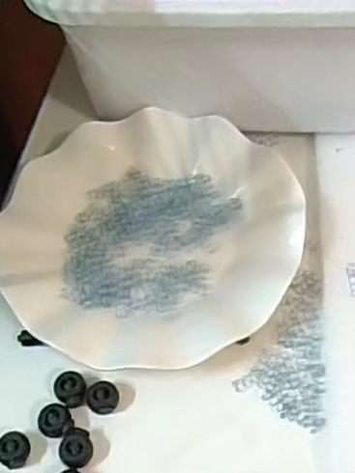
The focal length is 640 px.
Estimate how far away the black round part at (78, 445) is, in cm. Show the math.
Edges: (75, 427), (75, 468)
Actual size ≈ 2.2 cm
Size in pixels = 468 − 427 = 41 px
Depth = focal length × actual size ÷ size in pixels = 640 × 2.2 ÷ 41 = 34.3 cm
